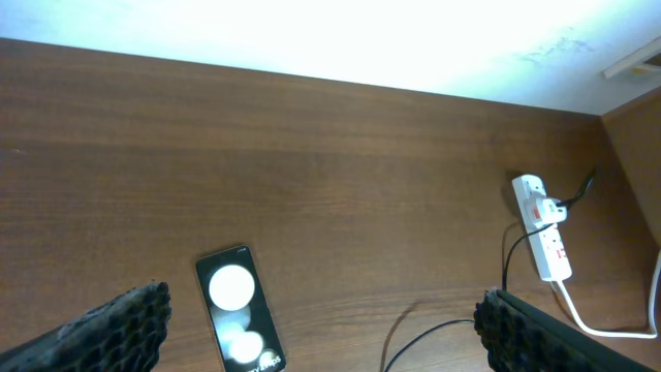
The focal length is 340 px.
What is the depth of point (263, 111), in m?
0.55
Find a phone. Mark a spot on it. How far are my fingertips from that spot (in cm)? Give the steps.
Where the fingertips would meet: pixel (327, 305), depth ≈ 9.5 cm
Phone: pixel (240, 313), depth ≈ 42.4 cm
Ahead = object depth − fingertip depth = 42.4 − 9.5 = 32.9 cm
Right of the fingertips ≈ -11.4 cm
Down from the fingertips ≈ 12.7 cm
Total distance = √(ahead² + right² + down²) = √(32.9² + (-11.4)² + 12.7²) = 37.1 cm
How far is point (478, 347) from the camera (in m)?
0.53
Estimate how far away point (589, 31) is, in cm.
58.6
